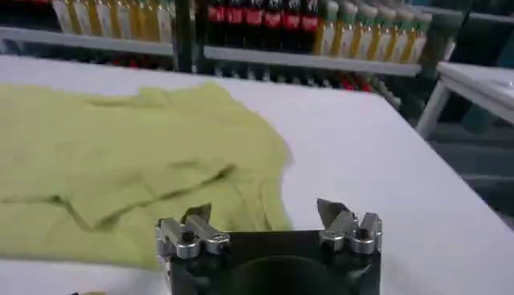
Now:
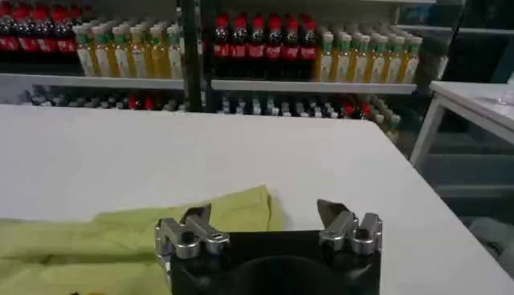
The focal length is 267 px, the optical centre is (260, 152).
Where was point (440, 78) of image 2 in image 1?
[447, 61]
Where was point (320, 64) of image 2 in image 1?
[322, 37]
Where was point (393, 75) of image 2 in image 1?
[397, 55]
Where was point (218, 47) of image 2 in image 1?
[212, 10]
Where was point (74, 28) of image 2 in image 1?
out of view
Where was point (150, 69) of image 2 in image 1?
[136, 29]
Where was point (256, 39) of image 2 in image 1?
[255, 4]
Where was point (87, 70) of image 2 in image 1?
[64, 26]
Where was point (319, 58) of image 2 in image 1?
[321, 30]
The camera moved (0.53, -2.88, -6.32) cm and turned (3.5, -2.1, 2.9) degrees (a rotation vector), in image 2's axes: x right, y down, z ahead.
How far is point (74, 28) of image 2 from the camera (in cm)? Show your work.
Same point in image 1: out of view, so can't triangulate
Estimated depth ≈ 101.0 cm
